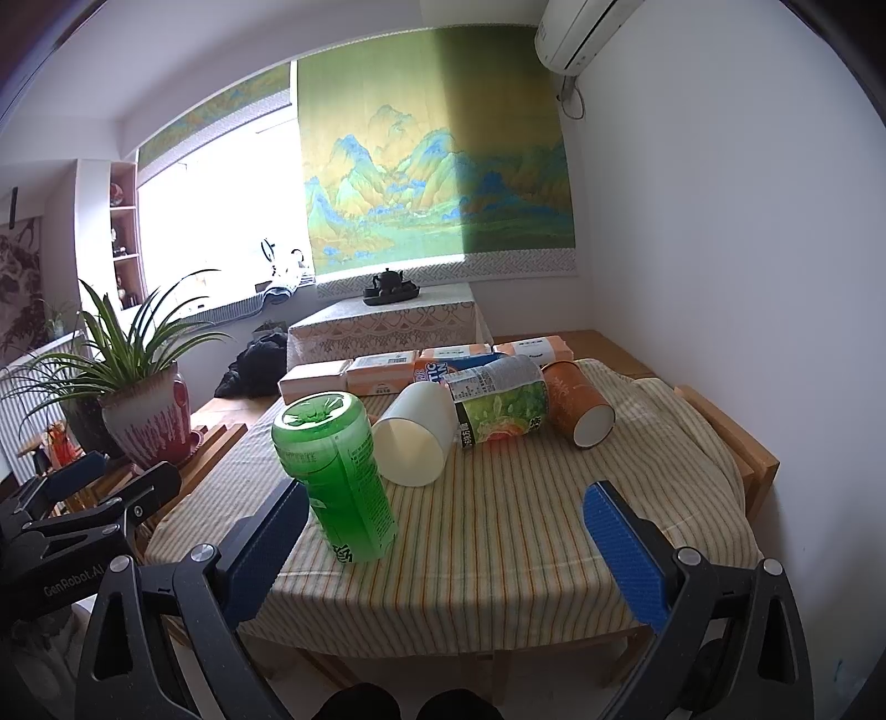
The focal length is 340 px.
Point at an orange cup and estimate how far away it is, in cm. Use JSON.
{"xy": [576, 401], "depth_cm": 32.0}
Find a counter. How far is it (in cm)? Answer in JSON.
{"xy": [498, 543], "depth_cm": 23.5}
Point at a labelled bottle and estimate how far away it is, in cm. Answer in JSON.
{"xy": [498, 401], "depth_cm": 32.8}
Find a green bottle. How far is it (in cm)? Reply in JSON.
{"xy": [338, 476], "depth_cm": 19.6}
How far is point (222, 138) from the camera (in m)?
1.58
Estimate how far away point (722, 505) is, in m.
0.20
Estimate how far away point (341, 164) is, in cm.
152.6
